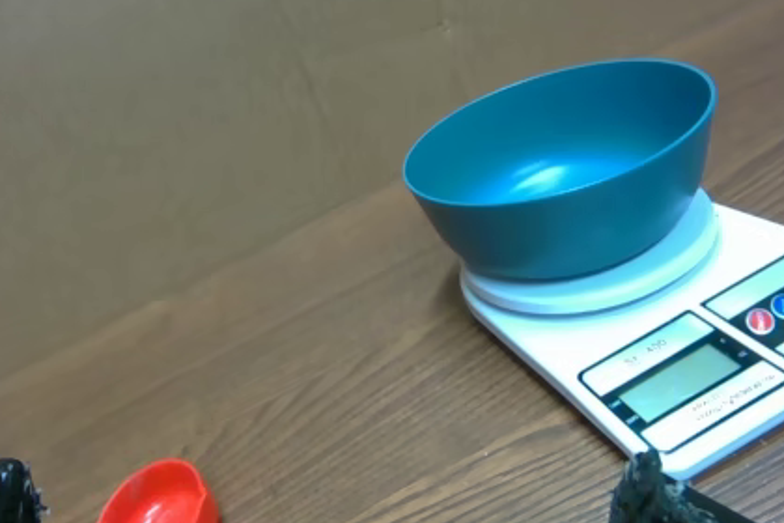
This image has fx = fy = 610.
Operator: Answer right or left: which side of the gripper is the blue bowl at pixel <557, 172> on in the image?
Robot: right
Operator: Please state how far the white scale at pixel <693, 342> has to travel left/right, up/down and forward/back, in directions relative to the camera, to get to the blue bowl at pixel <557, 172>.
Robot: left: 1.7 cm; up: 10.1 cm; forward: 12.6 cm
